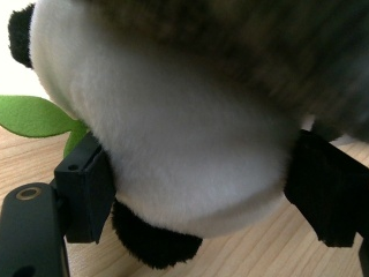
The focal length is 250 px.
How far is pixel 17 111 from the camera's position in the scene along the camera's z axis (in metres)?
0.15

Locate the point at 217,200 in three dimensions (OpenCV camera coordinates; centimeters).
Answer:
(1.2, 2.2, 8.9)

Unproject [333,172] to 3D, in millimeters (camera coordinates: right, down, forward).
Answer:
(40, 9, 69)

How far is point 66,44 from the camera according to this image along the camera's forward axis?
3.47 inches

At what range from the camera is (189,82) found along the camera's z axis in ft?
0.27

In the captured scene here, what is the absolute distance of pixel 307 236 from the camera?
16.0 cm

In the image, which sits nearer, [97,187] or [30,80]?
[97,187]

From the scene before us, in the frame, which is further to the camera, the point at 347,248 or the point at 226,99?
the point at 347,248

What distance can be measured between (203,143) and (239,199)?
22 mm

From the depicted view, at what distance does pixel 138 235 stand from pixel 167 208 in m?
0.04

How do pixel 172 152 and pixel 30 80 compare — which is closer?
pixel 172 152

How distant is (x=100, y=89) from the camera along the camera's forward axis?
3.40 inches

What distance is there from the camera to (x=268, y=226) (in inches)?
6.16

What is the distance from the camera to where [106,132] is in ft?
0.25

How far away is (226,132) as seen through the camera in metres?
0.09

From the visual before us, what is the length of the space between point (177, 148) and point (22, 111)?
0.400 ft
